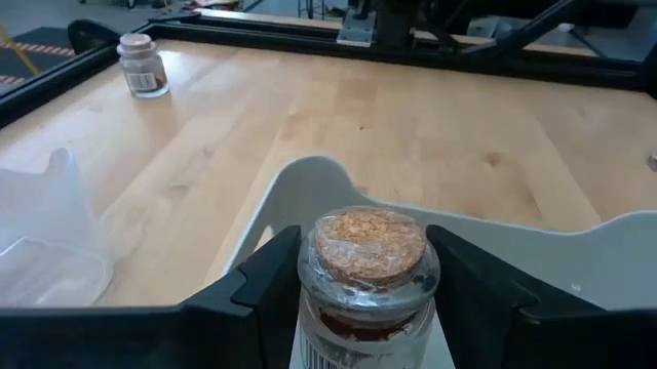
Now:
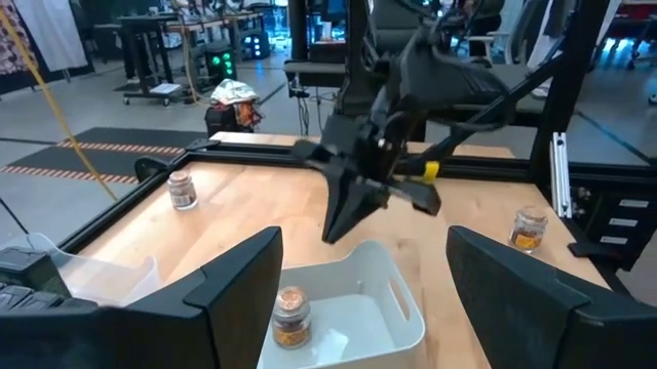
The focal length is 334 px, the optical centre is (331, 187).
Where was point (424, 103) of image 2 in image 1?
moved
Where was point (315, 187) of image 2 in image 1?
[346, 78]
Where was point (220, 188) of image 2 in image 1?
[202, 73]
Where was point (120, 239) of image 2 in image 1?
[38, 135]
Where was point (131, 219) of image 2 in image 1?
[61, 108]
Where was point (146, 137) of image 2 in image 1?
hidden
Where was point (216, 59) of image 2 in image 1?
out of view
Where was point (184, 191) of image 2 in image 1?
[146, 66]
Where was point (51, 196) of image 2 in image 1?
out of view
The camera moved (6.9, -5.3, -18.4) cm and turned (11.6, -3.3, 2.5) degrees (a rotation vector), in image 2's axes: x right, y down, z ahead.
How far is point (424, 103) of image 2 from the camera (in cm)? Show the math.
In image 1: it moved, so can't triangulate
Depth by eye: about 30.7 cm
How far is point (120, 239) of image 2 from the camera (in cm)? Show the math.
In image 1: (38, 135)
Lens distortion: small
Corrected for the turn = (38, 135) rotated by (-11.6, 3.3, -2.5) degrees = (72, 216)
Shift in x = 72 - 120 = -48 px
Pixels from centre = 72 - 331 = -259 px
Depth = (focal length * move right - pixels from centre * move ahead) / shift = (334 * 6.9 - (-259) * (-18.4)) / (-48) = (2304.6 - 4765.6) / (-48) = -2461 / (-48) = 51.3 cm
